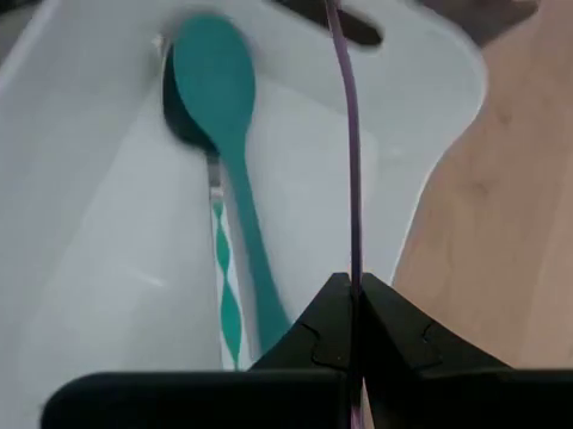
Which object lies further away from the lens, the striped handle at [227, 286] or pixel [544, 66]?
Pixel [544, 66].
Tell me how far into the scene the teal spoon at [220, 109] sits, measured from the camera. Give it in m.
0.182 m.
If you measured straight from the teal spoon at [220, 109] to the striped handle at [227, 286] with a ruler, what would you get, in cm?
8.2 cm.
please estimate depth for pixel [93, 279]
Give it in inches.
7.0 in.
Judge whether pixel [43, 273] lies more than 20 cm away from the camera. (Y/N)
N.
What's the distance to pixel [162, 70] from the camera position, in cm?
18.5 cm.
